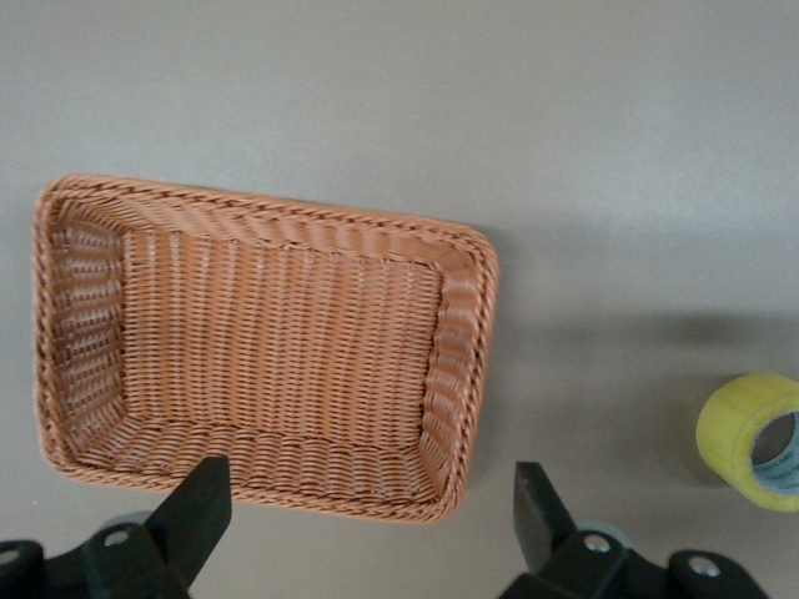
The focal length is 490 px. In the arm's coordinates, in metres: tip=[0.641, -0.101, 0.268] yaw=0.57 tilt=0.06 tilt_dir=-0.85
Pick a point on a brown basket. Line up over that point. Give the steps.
Brown basket: pixel (301, 340)
Spot straight below the gripper: (389, 330)
Offset right in the picture ≈ -0.079 m
Offset up in the picture ≈ -0.008 m
Picture right, in the arm's axes = (cos(yaw), sin(yaw)) = (cos(0.57), sin(0.57)) = (0.842, 0.540)
Picture up, in the arm's axes = (-sin(yaw), cos(yaw)) = (-0.540, 0.842)
Move = offset right × picture right + offset up × picture up = -0.079 × (0.842, 0.540) + (-0.008) × (-0.540, 0.842) = (-0.062, -0.049) m
Goal = tip + move = (0.641, -0.101) + (-0.062, -0.049) = (0.579, -0.150) m
Length of the move = √((-0.062)² + (-0.049)²) = 0.079 m
Lined up before moving (within 0.02 m)? 0.079 ≥ 0.02, so no
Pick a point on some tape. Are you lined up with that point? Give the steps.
Tape: pixel (747, 427)
Spot straight below the gripper: (389, 330)
Offset right in the picture ≈ 0.302 m
Offset up in the picture ≈ -0.082 m
Picture right, in the arm's axes = (cos(yaw), sin(yaw)) = (cos(0.57), sin(0.57)) = (0.842, 0.540)
Picture up, in the arm's axes = (-sin(yaw), cos(yaw)) = (-0.540, 0.842)
Move = offset right × picture right + offset up × picture up = 0.302 × (0.842, 0.540) + (-0.082) × (-0.540, 0.842) = (0.299, 0.094) m
Goal = tip + move = (0.641, -0.101) + (0.299, 0.094) = (0.940, -0.007) m
Length of the move = √(0.299² + 0.094²) = 0.313 m
Lined up (within 0.02 m)? 0.313 ≥ 0.02, so no
